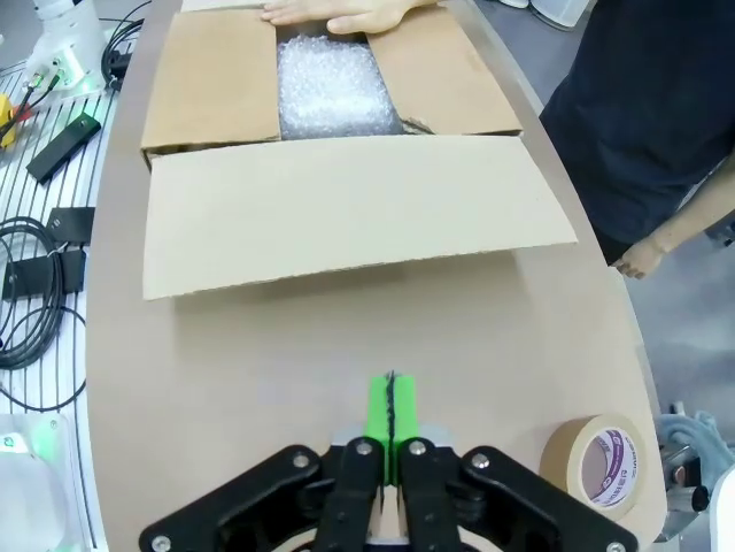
Is the tape roll at (603, 461) nearer than 0.5 meters to the camera or not?
yes
Tell me how far into the scene pixel (125, 476) sits, measured from the camera. Answer in m.
about 0.288 meters
Note to self: check how much farther pixel (588, 155) is from the camera than pixel (574, 523). Answer in m.
about 0.492 meters
Say which is more distant from the camera: the open cardboard box at (345, 219) or pixel (685, 96).
pixel (685, 96)
Depth-wise, how much farther is pixel (683, 526) than pixel (602, 405)? Answer in m.
about 0.403 meters
